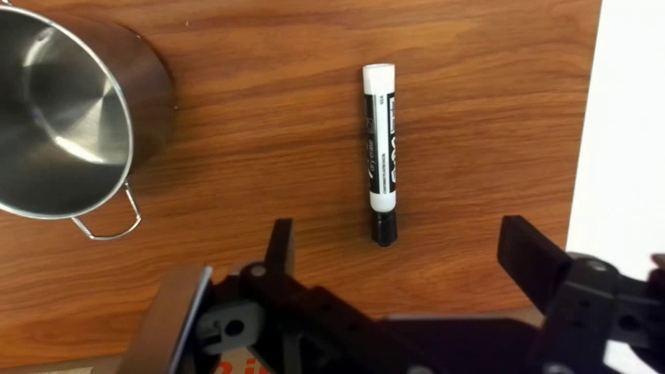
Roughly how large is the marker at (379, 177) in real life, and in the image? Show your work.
Real span ≈ 12.5 cm
Endpoints: (378, 64), (380, 245)
Apparent span = √((380 - 378)² + (245 - 64)²) = 181 px
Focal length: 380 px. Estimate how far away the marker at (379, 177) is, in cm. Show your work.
Distance = focal length · real span / apparent span = 380 · 12.5 / 181 = 26.2 cm
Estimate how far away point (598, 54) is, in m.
0.24
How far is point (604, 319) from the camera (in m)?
0.09
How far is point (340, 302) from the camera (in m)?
0.10
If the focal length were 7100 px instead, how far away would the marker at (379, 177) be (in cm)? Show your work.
Distance = focal length · real span / apparent span = 7100 · 12.5 / 181 = 490.3 cm
